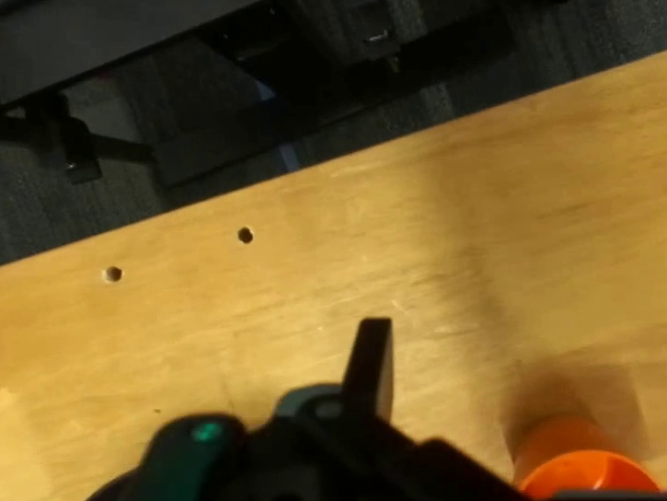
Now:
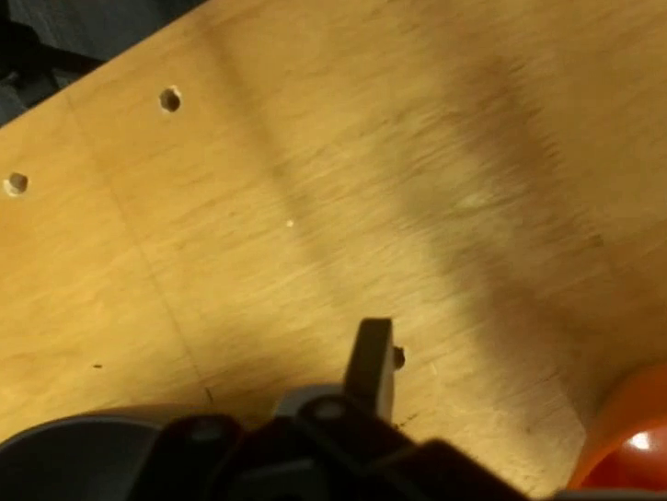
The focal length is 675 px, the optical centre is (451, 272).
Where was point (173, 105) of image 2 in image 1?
[247, 239]
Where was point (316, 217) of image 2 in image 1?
[339, 326]
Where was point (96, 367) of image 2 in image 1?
[156, 411]
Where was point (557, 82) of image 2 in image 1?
[505, 266]
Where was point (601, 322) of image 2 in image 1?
[514, 412]
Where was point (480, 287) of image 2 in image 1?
[441, 383]
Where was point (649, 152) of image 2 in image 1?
[553, 314]
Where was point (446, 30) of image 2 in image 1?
[441, 224]
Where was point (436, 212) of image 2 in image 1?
[420, 333]
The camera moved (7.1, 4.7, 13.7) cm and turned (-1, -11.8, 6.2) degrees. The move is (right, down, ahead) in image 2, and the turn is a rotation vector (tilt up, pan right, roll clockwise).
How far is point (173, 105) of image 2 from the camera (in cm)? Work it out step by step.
Same point in image 1: (247, 239)
Lens distortion: small
With the camera's turn undone = (247, 239) rotated by (1, 11.8, -6.2) degrees = (389, 243)
Disparity in x = 389 − 173 = 216 px
Pixels from centre = 389 − 451 = -62 px
Depth = (focal length × move right − pixels from centre × move ahead) ÷ disparity = (675 × 7.1 − (-62) × 13.7) ÷ 216 = (4792.5 − (-849.4)) ÷ 216 = 5641.9 ÷ 216 = 26.1 cm
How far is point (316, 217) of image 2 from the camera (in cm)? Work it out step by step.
Same point in image 1: (339, 326)
Lens distortion: small
With the camera's turn undone = (339, 326) rotated by (1, 11.8, -6.2) degrees = (485, 318)
Disparity in x = 485 − 316 = 169 px
Pixels from centre = 485 − 451 = 34 px
Depth = (focal length × move right − pixels from centre × move ahead) ÷ disparity = (675 × 7.1 − 34 × 13.7) ÷ 169 = (4792.5 − 465.8) ÷ 169 = 4326.7 ÷ 169 = 25.6 cm
